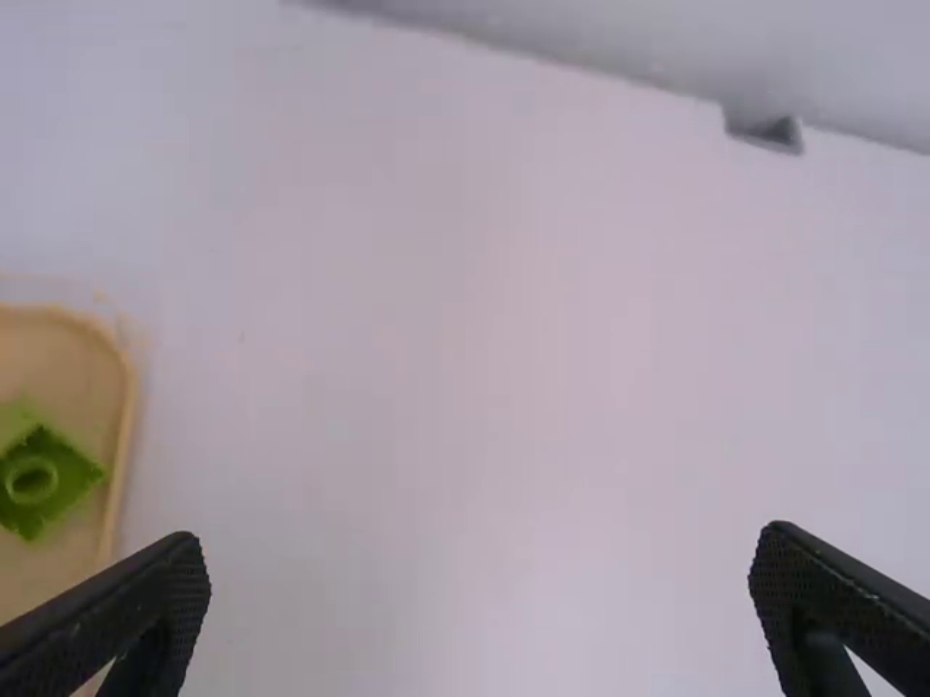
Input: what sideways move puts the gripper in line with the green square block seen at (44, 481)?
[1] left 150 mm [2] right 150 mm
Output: 1
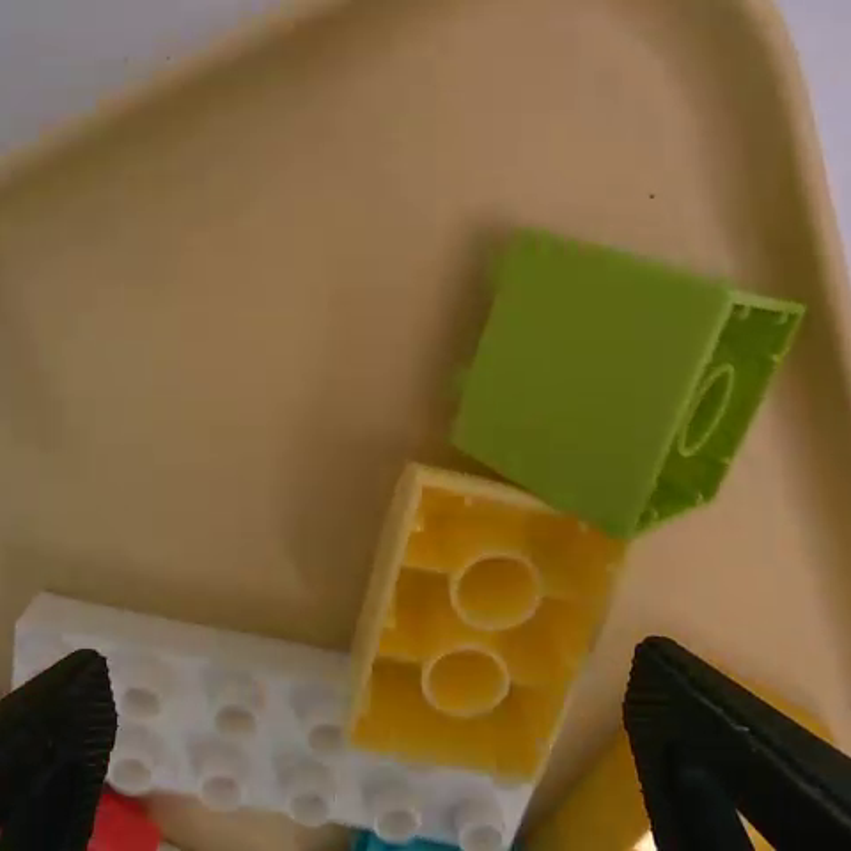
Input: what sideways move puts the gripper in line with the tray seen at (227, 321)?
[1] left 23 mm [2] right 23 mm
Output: 1
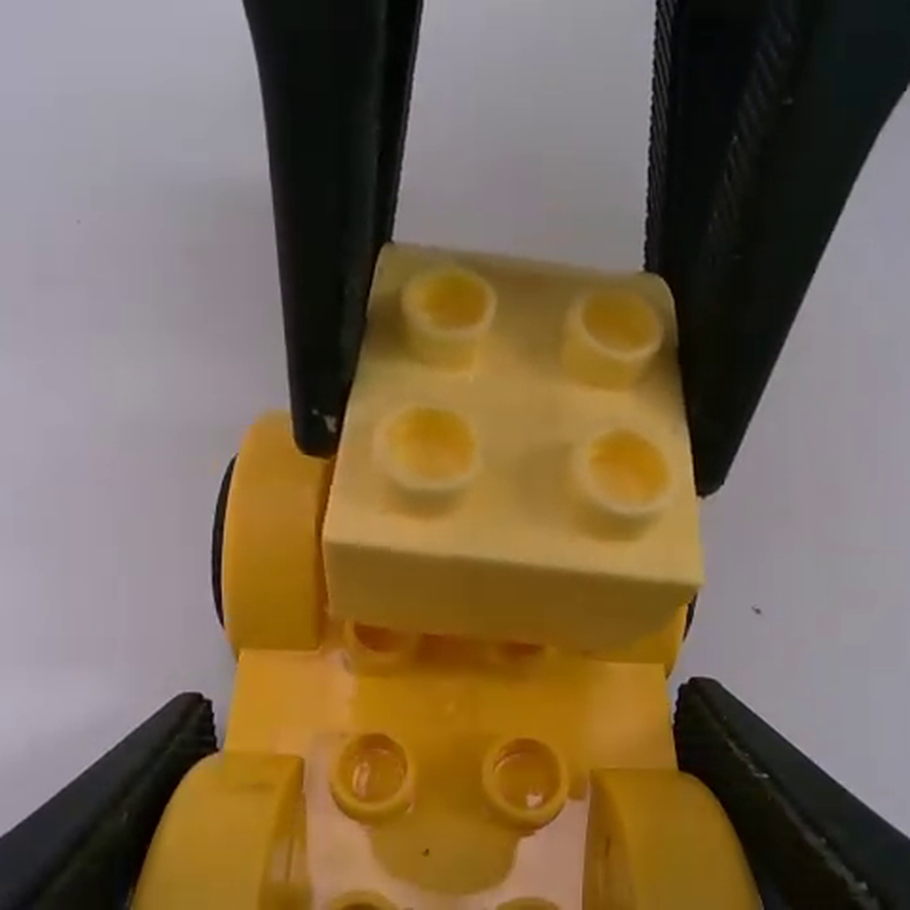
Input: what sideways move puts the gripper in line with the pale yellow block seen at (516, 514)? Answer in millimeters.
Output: right 7 mm
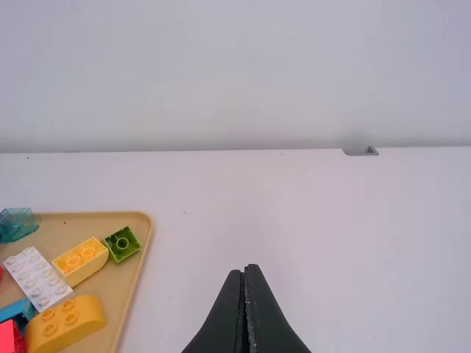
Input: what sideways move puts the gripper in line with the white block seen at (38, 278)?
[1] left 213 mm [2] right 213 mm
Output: 1
